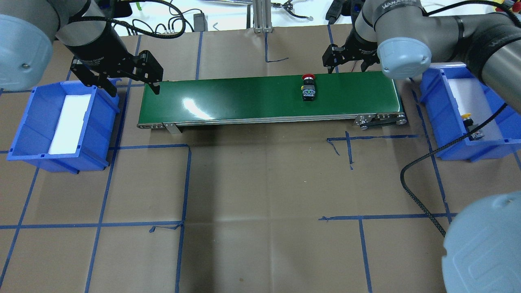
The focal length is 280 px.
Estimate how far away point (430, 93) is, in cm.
85.8
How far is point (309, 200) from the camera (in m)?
0.80
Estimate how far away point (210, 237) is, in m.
0.78
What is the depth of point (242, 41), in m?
1.06
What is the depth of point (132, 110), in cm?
95.8
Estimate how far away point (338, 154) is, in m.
0.86
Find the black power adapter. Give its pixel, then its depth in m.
(200, 23), 1.210 m
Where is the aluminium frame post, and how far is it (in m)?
(262, 14), 0.995 m
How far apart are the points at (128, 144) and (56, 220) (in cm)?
29.1
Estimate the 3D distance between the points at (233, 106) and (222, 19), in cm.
56.0
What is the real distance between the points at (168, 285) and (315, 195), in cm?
45.4
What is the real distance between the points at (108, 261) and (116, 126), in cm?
41.7
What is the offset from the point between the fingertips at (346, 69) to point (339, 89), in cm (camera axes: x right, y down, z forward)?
0.9, 3.4, 10.1
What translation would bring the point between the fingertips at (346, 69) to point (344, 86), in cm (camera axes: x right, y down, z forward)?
2.4, 2.5, 10.2
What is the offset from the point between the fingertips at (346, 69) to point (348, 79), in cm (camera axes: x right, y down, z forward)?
4.0, 0.0, 11.1
